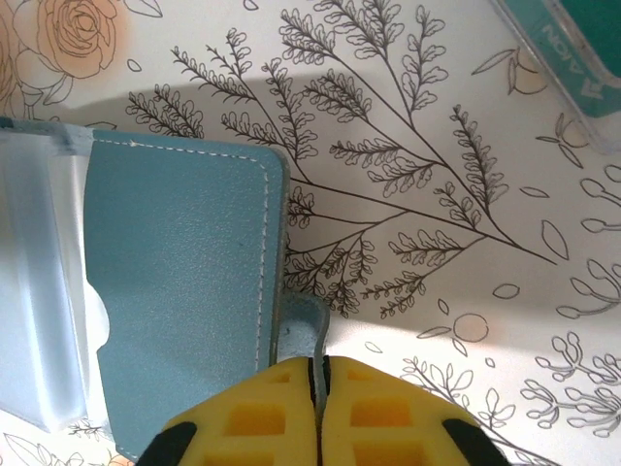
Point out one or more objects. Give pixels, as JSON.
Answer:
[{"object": "clear tray", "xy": [572, 68]}]

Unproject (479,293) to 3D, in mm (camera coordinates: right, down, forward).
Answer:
(44, 16, 100)

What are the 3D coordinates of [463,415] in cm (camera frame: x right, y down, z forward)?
(2.5, 3.1, 6.3)

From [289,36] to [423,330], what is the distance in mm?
86

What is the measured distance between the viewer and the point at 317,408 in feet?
0.230

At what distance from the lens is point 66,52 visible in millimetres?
109

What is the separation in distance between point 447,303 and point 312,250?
4.0cm

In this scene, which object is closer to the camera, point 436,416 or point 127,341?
point 436,416

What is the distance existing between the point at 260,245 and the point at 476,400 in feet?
0.259

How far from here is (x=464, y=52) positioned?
0.086 metres

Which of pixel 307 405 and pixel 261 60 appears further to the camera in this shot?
pixel 261 60

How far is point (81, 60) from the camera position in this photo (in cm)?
10.9

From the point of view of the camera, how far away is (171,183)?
0.086 meters

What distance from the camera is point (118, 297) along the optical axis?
100 mm

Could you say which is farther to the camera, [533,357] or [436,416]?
[533,357]

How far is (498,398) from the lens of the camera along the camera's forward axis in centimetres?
10.7

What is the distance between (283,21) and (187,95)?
1.29 inches

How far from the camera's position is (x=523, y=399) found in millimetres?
105
